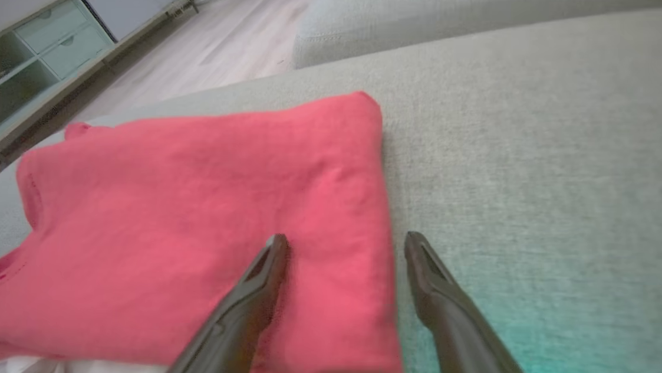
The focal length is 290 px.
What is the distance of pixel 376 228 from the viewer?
0.309ft

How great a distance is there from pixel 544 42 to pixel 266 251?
8.68 inches

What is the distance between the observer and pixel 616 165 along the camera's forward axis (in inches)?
4.18

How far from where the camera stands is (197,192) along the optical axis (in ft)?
0.38

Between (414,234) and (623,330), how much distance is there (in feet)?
0.21

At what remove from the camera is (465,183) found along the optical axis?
0.12 m

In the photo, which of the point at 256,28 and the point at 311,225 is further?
the point at 256,28

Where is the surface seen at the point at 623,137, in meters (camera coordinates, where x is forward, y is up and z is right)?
(0.114, 0.021, 0.121)

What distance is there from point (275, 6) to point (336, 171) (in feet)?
7.50

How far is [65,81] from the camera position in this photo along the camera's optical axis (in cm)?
172.5

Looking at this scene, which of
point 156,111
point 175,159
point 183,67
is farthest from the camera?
point 183,67

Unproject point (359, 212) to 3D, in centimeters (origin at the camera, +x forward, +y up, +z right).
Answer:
(9.7, -0.9, 0.9)

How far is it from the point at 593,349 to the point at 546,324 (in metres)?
0.01

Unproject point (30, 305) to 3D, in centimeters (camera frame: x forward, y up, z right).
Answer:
(11.2, -4.8, -12.2)

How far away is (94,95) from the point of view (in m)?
1.93

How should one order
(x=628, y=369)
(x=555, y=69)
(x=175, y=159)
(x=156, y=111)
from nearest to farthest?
(x=628, y=369)
(x=175, y=159)
(x=555, y=69)
(x=156, y=111)

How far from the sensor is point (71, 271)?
4.58 inches

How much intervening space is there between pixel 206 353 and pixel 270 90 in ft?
0.77

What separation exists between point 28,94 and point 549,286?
235.0 cm

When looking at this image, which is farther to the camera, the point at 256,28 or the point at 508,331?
the point at 256,28

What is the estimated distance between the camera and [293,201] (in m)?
0.11

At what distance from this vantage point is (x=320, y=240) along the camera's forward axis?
3.82 inches

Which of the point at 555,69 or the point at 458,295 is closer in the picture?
the point at 458,295
